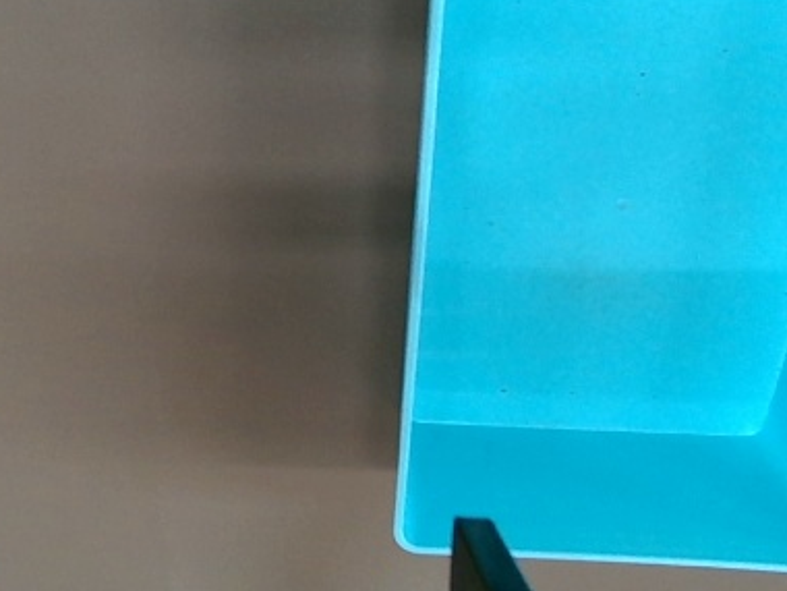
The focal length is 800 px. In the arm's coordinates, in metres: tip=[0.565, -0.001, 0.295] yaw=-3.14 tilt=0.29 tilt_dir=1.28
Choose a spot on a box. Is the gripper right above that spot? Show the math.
Box: pixel (643, 266)
Going straight down, the gripper lands at: (296, 145)
Offset right in the picture ≈ 0.197 m
Offset up in the picture ≈ -0.067 m
Picture right, in the arm's axes = (cos(yaw), sin(yaw)) = (cos(-3.14), sin(-3.14)) = (-1.000, -0.002)
Picture up, in the arm's axes = (-sin(yaw), cos(yaw)) = (0.002, -1.000)
Move = offset right × picture right + offset up × picture up = 0.197 × (-1.000, -0.002) + (-0.067) × (0.002, -1.000) = (-0.197, 0.067) m
Goal = tip + move = (0.565, -0.001) + (-0.197, 0.067) = (0.368, 0.066) m
Length of the move = √((-0.197)² + 0.067²) = 0.208 m
Lined up (within 0.02 m)? 0.208 ≥ 0.02, so no
